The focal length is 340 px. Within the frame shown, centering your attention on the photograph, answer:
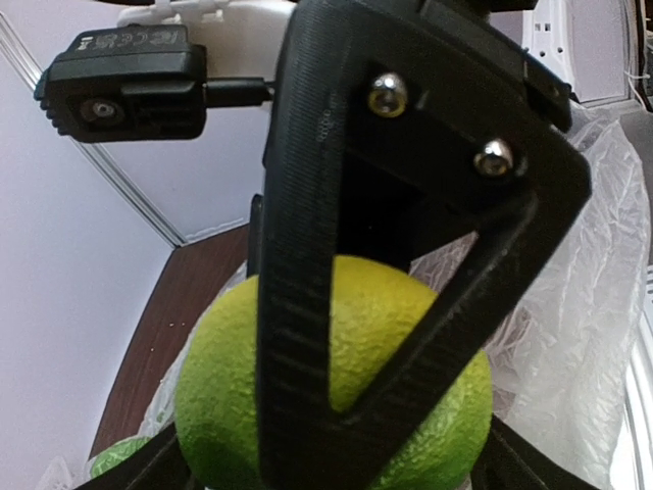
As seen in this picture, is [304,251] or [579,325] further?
[579,325]

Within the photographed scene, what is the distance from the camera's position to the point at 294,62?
4.4 cm

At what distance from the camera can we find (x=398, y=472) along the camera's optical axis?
5.3 centimetres

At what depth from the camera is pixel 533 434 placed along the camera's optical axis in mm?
223

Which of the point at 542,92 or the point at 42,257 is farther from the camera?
the point at 42,257

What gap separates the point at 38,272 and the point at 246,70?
0.643 m

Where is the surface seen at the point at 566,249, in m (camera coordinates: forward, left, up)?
(0.305, -0.243, 0.006)

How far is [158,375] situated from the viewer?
1.589 feet

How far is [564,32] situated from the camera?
0.221 meters

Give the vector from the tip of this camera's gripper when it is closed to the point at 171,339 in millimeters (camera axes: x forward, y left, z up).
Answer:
(435, 278, -89)

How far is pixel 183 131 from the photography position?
0.098 metres

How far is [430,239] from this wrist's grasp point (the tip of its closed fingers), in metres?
0.070

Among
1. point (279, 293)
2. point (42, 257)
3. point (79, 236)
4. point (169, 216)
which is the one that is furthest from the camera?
point (169, 216)

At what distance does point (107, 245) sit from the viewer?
621mm

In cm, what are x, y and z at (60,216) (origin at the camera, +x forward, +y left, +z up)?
(52.6, 54.0, 7.6)

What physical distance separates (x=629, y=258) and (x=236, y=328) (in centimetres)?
37.5

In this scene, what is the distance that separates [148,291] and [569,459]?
0.789 meters

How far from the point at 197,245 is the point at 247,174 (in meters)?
0.199

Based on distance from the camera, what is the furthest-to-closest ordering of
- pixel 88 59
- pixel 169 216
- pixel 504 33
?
1. pixel 169 216
2. pixel 504 33
3. pixel 88 59

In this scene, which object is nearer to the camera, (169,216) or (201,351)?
(201,351)

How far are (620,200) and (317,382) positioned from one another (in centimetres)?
42.5

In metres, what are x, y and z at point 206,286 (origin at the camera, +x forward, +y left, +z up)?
(0.581, 0.228, -0.055)

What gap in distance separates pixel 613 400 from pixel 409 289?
0.914ft

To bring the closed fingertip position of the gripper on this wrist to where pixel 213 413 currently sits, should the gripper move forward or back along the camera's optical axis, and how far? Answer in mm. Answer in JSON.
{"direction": "back", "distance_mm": 36}

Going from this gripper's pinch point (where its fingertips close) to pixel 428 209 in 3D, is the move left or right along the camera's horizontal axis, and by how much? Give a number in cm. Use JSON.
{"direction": "right", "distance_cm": 2.7}

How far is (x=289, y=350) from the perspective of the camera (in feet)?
0.148

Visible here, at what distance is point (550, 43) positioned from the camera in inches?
9.18
